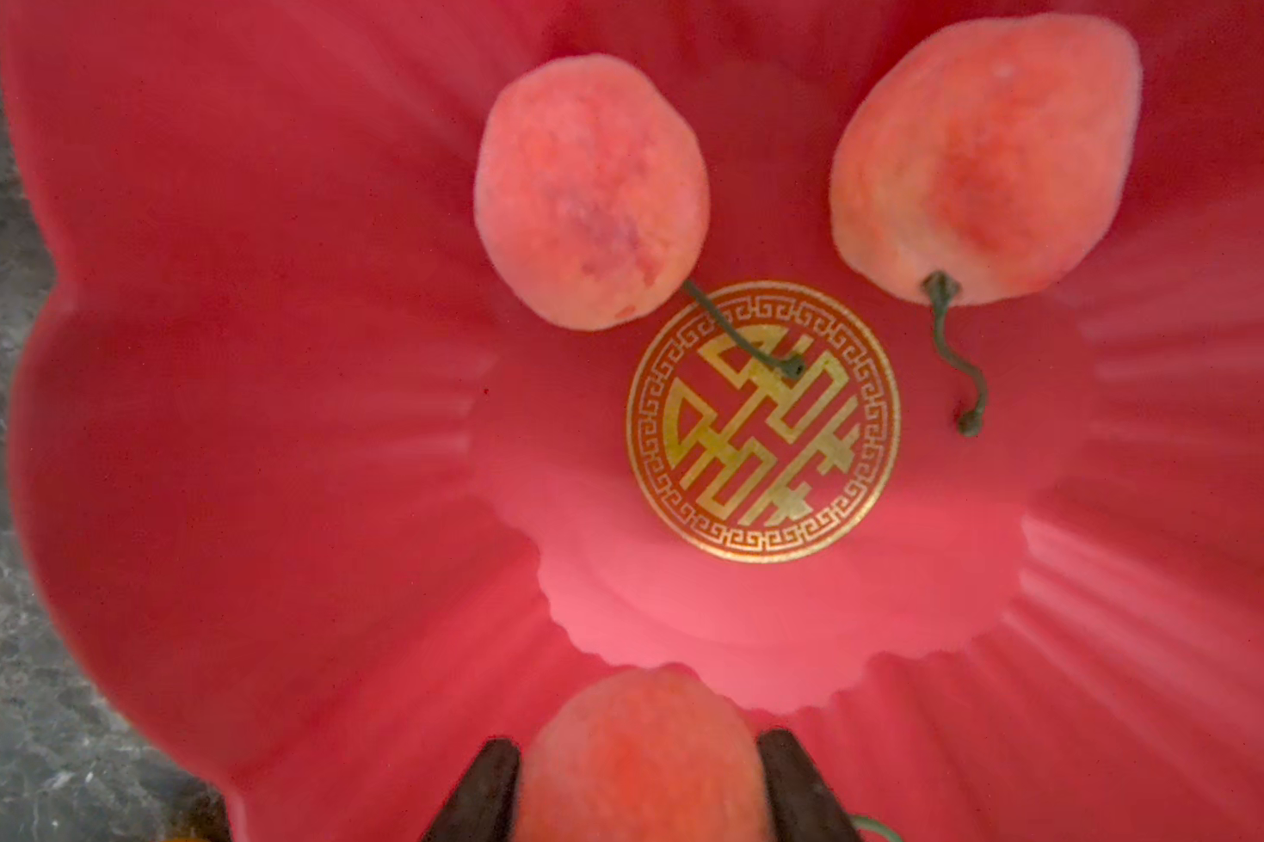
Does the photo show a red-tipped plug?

nope

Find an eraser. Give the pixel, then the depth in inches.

eraser not found

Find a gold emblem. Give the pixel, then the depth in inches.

(761, 419), 5.1 inches

